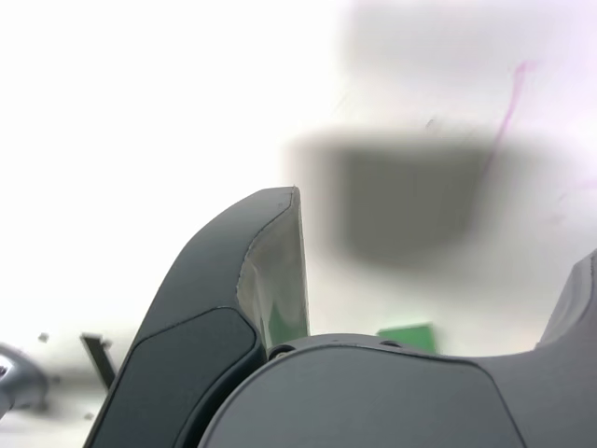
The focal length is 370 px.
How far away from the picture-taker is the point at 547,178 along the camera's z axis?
0.203 meters

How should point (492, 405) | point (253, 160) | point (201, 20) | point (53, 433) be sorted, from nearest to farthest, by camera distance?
point (492, 405)
point (201, 20)
point (253, 160)
point (53, 433)

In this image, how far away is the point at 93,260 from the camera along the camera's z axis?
280 mm

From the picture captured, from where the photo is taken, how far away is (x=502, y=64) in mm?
176

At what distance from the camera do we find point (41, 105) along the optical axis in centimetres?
21.6

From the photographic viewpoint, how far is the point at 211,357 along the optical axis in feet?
0.213

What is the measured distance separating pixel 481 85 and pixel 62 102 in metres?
0.234

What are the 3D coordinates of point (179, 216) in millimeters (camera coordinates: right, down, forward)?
(-79, -6, 247)

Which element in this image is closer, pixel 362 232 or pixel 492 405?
pixel 492 405

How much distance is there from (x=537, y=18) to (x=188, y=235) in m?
0.230

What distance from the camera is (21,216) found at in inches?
10.42

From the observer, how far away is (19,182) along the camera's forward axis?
248 millimetres

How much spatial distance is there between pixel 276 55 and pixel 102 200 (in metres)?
0.154

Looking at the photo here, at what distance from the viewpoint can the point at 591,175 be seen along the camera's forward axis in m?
0.199

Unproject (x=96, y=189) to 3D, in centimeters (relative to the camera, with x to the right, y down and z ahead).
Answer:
(-13.4, -2.3, 24.4)

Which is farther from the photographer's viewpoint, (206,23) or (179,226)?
(179,226)

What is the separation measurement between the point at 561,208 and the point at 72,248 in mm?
334

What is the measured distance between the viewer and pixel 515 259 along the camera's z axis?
23.3 cm

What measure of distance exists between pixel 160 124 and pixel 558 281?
0.272m

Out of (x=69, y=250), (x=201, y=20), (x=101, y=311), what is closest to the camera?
(x=201, y=20)

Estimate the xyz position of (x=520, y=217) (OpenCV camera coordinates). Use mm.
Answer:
(136, -4, 217)

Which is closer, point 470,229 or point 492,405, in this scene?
point 492,405

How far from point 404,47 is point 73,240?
259 millimetres
